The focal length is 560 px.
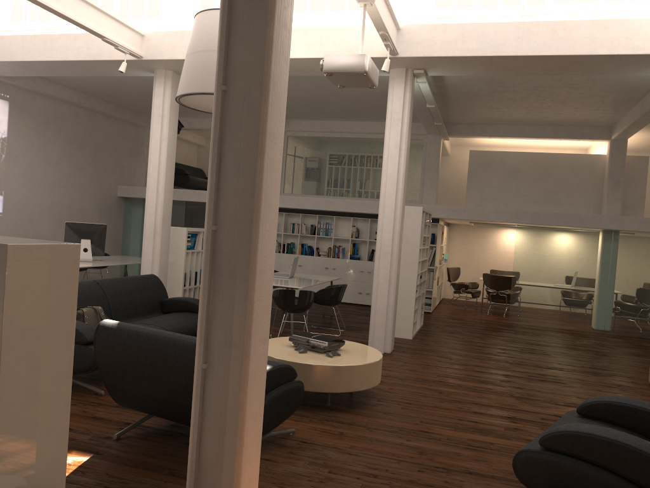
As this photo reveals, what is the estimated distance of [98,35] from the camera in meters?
9.36

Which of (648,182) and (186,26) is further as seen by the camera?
(648,182)

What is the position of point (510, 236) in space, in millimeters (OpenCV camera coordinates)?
(6323, -270, 19170)

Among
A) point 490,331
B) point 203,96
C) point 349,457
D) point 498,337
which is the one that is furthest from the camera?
point 490,331

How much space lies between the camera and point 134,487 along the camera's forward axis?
172 inches

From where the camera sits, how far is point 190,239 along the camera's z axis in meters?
12.5

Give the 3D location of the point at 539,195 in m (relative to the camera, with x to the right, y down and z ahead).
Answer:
(6.00, -1.36, 15.71)

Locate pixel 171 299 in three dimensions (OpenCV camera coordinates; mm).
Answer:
(-2505, 908, 9200)

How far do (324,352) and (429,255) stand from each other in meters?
9.09

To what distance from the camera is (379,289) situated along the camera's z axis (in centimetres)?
992

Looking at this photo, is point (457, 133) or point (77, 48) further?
point (457, 133)

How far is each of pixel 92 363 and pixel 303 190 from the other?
11469 mm

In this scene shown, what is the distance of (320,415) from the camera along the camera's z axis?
6.37 m

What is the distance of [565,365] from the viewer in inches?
397

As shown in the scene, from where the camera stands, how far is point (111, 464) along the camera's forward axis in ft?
15.6

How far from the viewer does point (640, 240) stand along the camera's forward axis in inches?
554

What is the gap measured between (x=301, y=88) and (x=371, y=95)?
1660mm

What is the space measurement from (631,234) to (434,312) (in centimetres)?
538

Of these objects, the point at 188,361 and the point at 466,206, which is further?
the point at 466,206

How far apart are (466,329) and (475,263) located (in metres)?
6.61

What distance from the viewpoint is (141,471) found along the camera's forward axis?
4.66 metres

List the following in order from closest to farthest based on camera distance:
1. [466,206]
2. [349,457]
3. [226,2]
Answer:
[226,2] < [349,457] < [466,206]

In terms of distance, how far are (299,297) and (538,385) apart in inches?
163
